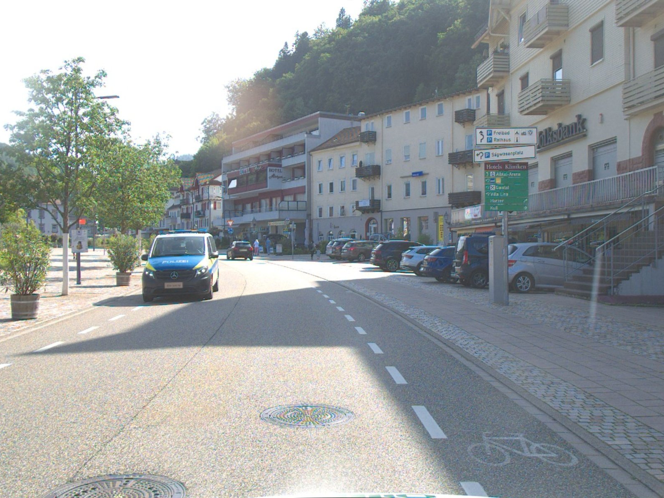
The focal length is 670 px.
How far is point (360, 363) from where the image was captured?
8.81 meters

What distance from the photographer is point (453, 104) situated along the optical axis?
65.0m

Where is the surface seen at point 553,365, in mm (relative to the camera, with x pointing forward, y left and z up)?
(8675, -2885, -1449)

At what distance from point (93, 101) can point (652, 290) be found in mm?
17549

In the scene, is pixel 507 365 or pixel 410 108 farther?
pixel 410 108

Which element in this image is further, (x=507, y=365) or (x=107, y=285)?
(x=107, y=285)

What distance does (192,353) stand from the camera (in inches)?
374

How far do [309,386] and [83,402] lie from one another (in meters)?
2.29

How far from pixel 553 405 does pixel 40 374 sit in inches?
235

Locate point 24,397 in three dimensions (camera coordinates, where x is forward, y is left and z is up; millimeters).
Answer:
(7000, 3175, -1460)

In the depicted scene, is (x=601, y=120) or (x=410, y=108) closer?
(x=601, y=120)

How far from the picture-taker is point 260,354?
9.54 meters

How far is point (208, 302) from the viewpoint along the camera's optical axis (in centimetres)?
1825

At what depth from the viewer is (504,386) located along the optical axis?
7485mm

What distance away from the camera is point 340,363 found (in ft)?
28.8

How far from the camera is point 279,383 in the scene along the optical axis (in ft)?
24.3

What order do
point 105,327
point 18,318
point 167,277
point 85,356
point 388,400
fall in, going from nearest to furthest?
point 388,400, point 85,356, point 105,327, point 18,318, point 167,277

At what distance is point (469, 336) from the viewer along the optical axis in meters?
11.5

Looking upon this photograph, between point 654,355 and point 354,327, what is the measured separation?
17.5ft

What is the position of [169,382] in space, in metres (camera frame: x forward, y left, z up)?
(7.53, 1.82, -1.42)

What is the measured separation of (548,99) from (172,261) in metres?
19.7

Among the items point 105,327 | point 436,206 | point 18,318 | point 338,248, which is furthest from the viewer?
point 436,206

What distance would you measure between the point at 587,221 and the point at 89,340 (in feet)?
60.8
